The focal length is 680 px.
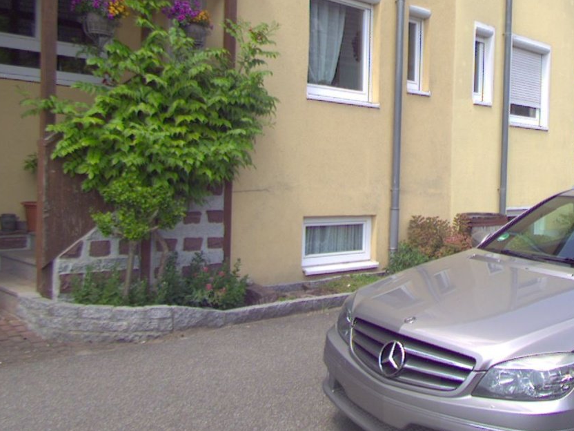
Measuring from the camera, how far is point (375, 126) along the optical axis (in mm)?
8558

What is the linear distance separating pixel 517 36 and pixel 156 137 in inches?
268

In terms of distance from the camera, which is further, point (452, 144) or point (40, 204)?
point (452, 144)

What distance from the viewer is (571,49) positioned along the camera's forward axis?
11.6 m

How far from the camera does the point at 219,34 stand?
7076 millimetres

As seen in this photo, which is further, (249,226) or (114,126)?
(249,226)

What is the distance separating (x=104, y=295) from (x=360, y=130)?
3811 millimetres

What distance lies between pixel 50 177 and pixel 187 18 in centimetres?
185

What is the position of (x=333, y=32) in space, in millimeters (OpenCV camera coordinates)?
(582, -2176, 8413)

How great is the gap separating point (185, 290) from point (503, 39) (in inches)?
255

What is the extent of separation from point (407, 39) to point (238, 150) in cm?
338

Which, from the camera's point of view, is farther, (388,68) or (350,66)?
(350,66)

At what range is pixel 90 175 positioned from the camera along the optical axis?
6.10 meters

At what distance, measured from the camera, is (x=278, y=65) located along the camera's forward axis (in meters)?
7.53

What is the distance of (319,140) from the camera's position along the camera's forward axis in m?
7.97

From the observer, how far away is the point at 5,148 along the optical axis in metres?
7.25

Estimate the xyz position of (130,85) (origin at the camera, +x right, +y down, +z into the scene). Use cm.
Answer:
(-132, -108, 612)

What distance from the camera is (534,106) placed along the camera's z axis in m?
11.4

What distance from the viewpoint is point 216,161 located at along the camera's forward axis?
628cm

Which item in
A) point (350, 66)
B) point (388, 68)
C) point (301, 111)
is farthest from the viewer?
point (350, 66)

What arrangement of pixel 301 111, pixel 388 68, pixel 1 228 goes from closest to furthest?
1. pixel 1 228
2. pixel 301 111
3. pixel 388 68

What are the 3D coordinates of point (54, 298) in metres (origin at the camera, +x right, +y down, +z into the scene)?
(-1.80, 0.62, 5.76)

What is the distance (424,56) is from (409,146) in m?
1.27
